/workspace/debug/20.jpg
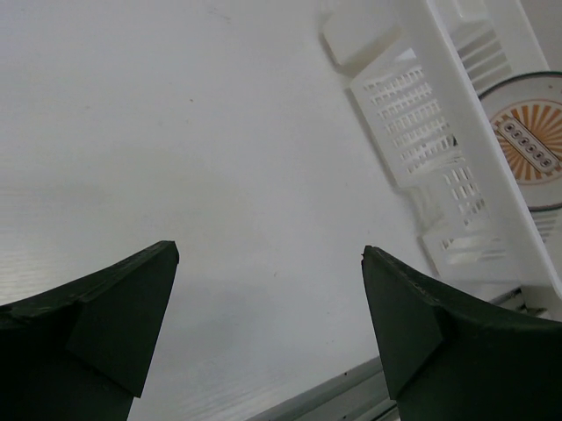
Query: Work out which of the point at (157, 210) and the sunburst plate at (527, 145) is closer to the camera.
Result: the point at (157, 210)
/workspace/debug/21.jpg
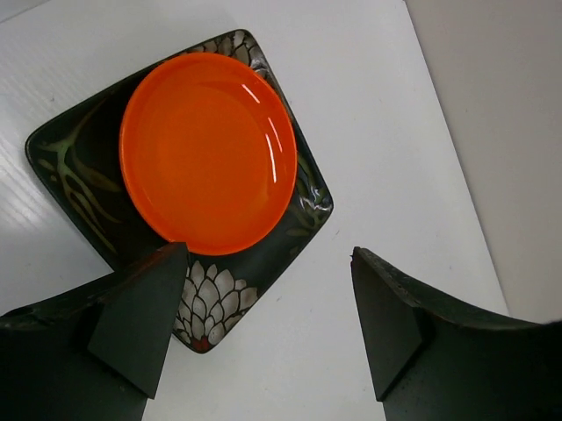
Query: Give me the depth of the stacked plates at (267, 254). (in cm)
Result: 30.7 cm
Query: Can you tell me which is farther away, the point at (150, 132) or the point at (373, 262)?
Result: the point at (150, 132)
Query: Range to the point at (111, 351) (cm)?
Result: 8.6 cm
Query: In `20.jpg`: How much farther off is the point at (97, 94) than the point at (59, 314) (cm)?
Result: 19.4 cm
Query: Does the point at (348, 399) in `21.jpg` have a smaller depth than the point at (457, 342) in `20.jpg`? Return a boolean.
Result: false
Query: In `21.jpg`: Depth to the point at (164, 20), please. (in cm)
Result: 25.7 cm
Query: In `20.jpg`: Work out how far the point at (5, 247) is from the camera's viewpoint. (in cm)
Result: 21.3 cm
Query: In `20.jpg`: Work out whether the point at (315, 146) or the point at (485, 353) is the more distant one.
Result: the point at (315, 146)
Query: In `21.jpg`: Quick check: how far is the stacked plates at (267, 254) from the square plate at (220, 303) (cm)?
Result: 5.9 cm
